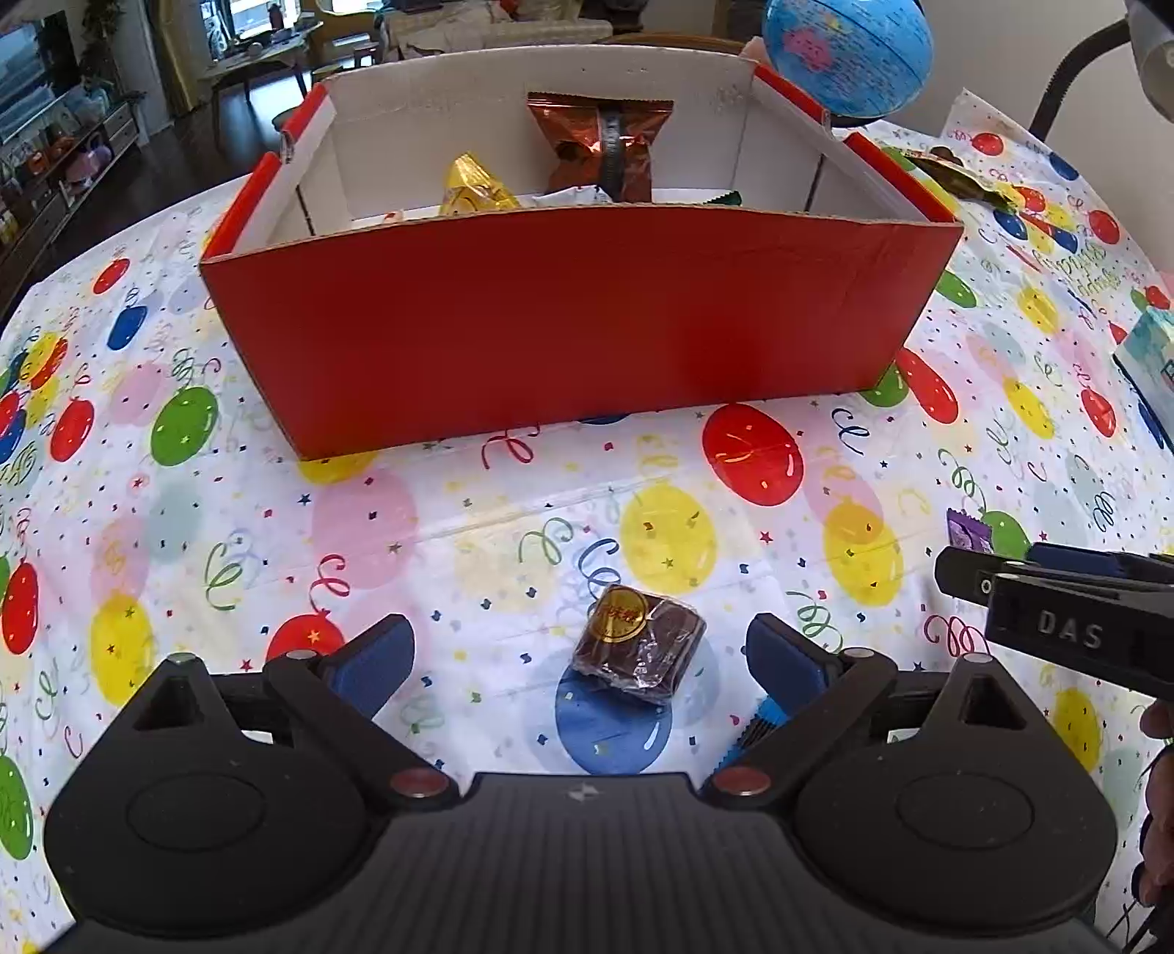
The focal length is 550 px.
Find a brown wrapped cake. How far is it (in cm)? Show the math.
Pixel: (636, 641)
Edges: (587, 621), (689, 663)
Apparent size = sqrt((689 - 587)**2 + (663 - 621)**2) = 110 px
Actual size ~ 3.5 cm
Distance from the camera = focal length * actual size / apparent size = 550 * 3.5 / 110 = 17.5 cm
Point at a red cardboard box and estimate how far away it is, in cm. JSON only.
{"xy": [587, 323], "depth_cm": 18.2}
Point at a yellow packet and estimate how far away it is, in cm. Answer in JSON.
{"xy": [473, 187], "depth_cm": 27.5}
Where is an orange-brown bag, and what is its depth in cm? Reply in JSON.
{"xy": [602, 147], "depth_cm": 27.1}
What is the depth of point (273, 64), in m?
2.037
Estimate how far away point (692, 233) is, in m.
0.151
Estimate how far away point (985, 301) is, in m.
0.320
